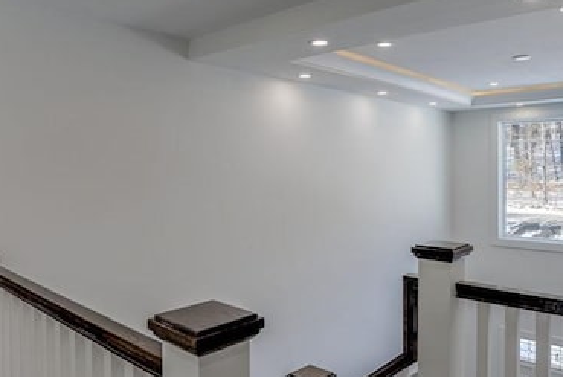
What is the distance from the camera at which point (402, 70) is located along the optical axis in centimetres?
454

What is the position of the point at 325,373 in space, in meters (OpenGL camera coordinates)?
(0.21, -0.86, -2.19)

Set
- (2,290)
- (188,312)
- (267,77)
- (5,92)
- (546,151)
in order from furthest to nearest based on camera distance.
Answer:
(546,151) > (267,77) > (5,92) > (2,290) > (188,312)

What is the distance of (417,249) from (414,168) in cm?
424

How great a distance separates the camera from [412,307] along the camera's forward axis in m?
5.54

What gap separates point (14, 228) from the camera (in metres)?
2.59

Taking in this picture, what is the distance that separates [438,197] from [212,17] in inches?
173

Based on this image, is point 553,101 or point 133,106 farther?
point 553,101

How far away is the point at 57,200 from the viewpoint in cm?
276

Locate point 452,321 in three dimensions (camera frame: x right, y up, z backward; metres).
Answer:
(0.65, -0.51, -1.75)

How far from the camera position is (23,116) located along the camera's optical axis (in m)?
2.63

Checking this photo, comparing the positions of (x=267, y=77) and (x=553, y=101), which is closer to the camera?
(x=267, y=77)

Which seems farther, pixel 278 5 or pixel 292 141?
pixel 292 141

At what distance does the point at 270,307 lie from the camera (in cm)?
415

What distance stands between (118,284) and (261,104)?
1844 mm

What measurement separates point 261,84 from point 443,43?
4.95 feet

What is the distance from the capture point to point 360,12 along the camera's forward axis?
2397 mm

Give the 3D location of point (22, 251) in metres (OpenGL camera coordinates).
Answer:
(-1.38, -0.33, -2.62)

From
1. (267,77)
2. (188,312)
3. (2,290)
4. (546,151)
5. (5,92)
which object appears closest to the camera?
(188,312)

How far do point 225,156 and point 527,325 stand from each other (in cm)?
418

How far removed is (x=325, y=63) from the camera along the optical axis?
3.91m

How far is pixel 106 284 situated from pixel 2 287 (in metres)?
0.95

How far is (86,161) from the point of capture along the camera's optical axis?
289 cm
